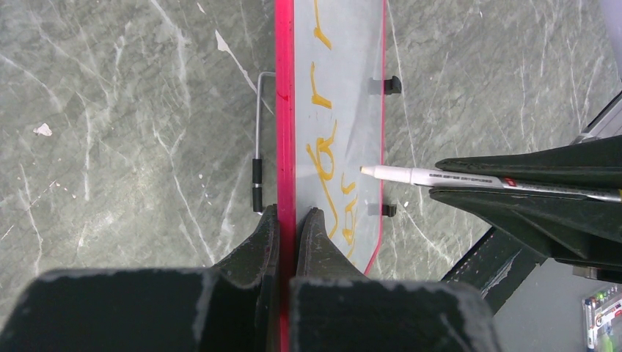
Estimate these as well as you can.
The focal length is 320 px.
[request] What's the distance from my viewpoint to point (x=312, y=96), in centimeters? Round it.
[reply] approx. 14 cm
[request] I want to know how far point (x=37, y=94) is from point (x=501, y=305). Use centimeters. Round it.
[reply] approx. 66 cm
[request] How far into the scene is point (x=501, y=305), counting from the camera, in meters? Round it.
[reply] approx. 0.51 m
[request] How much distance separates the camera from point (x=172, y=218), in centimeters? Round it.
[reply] approx. 32 cm
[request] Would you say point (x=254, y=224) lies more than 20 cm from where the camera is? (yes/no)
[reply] yes
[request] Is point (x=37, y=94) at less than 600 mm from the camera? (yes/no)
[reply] yes
